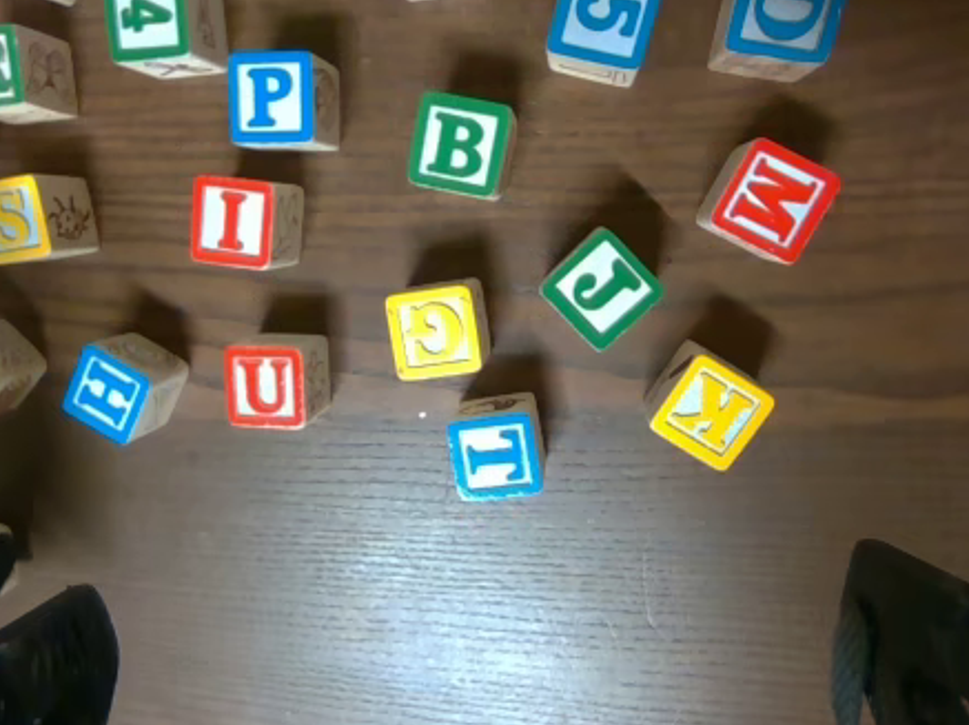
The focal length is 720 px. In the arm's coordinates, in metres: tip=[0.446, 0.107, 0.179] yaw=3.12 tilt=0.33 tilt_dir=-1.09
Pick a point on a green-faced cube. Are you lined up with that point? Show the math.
Green-faced cube: pixel (599, 287)
Where the gripper would land: (532, 388)
Gap right in the image ≈ 0.022 m
Gap up in the image ≈ 0.038 m
Image right, in the arm's axes = (cos(yaw), sin(yaw)) = (cos(3.12), sin(3.12)) = (-1.000, 0.022)
Image up, in the arm's axes = (-sin(yaw), cos(yaw)) = (-0.022, -1.000)
Move = gap right × image right + gap up × image up = 0.022 × (-1.000, 0.022) + 0.038 × (-0.022, -1.000) = (-0.023, -0.038) m
Target = tip + move = (0.446, 0.107) + (-0.023, -0.038) = (0.423, 0.069) m
Distance to move = √((-0.023)² + (-0.038)²) = 0.044 m
Lined up (within 0.02 m)? 0.044 ≥ 0.02, so no
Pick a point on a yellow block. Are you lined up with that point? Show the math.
Yellow block: pixel (712, 411)
Where the gripper would land: (532, 388)
Gap right in the image ≈ 0.061 m
Gap up in the image ≈ -0.002 m
Image right, in the arm's axes = (cos(yaw), sin(yaw)) = (cos(3.12), sin(3.12)) = (-1.000, 0.022)
Image up, in the arm's axes = (-sin(yaw), cos(yaw)) = (-0.022, -1.000)
Move = gap right × image right + gap up × image up = 0.061 × (-1.000, 0.022) + (-0.002) × (-0.022, -1.000) = (-0.061, 0.003) m
Target = tip + move = (0.446, 0.107) + (-0.061, 0.003) = (0.385, 0.110) m
Distance to move = √((-0.061)² + 0.003²) = 0.061 m
Lined up (within 0.02 m)? 0.061 ≥ 0.02, so no
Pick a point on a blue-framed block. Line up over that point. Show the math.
Blue-framed block: pixel (615, 12)
Where the gripper would land: (532, 388)
Gap right in the image ≈ 0.024 m
Gap up in the image ≈ 0.123 m
Image right, in the arm's axes = (cos(yaw), sin(yaw)) = (cos(3.12), sin(3.12)) = (-1.000, 0.022)
Image up, in the arm's axes = (-sin(yaw), cos(yaw)) = (-0.022, -1.000)
Move = gap right × image right + gap up × image up = 0.024 × (-1.000, 0.022) + 0.123 × (-0.022, -1.000) = (-0.027, -0.122) m
Target = tip + move = (0.446, 0.107) + (-0.027, -0.122) = (0.419, -0.015) m
Distance to move = √((-0.027)² + (-0.122)²) = 0.125 m
Already lined up (within 0.02 m)? 0.125 ≥ 0.02, so no
